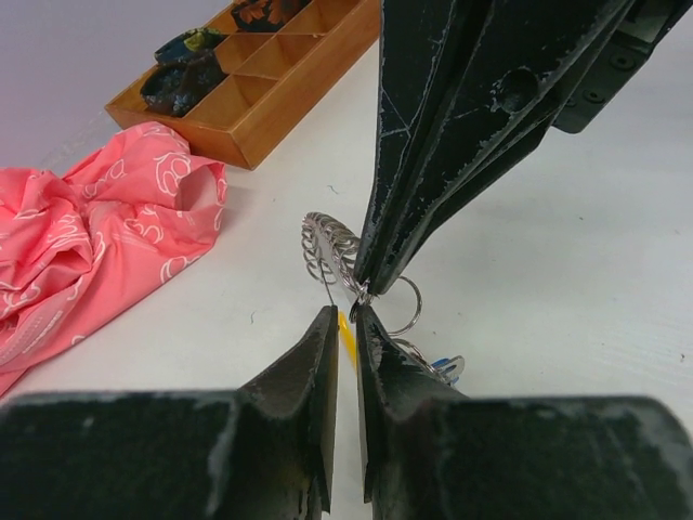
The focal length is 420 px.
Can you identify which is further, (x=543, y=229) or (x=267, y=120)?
(x=267, y=120)

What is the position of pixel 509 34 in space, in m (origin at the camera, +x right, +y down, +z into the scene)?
(0.029, -0.042, 0.078)

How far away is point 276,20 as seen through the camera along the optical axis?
51.8 centimetres

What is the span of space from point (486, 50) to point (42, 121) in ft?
2.007

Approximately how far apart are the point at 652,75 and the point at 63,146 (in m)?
0.654

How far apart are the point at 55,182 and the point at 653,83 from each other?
0.519m

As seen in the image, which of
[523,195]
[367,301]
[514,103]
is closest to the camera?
[514,103]

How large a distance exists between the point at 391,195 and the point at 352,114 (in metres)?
0.355

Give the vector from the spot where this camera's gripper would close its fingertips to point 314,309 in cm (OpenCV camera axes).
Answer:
(-2.5, 1.7, 15.5)

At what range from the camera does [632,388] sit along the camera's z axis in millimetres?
214

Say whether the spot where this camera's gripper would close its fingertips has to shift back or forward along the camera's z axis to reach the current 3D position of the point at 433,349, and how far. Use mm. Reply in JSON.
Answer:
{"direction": "forward", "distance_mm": 110}

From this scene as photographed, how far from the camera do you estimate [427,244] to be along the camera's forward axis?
0.310 metres

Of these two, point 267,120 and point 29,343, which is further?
point 267,120

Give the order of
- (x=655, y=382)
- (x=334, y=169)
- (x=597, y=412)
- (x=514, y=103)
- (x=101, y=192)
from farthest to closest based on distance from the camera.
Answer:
(x=101, y=192) > (x=334, y=169) > (x=655, y=382) > (x=514, y=103) > (x=597, y=412)

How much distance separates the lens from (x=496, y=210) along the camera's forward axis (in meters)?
0.310

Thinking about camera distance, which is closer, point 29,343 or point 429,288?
point 429,288

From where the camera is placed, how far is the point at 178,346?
0.321 metres

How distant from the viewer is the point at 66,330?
34.7 cm

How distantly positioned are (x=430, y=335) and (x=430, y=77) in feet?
0.646

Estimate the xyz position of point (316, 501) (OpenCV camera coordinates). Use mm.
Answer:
(-6, 42, 73)

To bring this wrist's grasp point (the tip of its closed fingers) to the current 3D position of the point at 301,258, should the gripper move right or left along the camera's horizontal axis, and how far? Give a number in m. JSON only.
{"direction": "left", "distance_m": 0.039}

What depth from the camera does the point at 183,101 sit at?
44.9 cm

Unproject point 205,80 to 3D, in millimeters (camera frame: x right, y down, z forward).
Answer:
(-162, -195, 458)

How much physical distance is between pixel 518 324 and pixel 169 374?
0.244 m

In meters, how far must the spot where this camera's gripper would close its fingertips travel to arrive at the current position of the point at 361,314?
0.017

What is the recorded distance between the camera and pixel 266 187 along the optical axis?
408mm

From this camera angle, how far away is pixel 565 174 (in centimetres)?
31.1
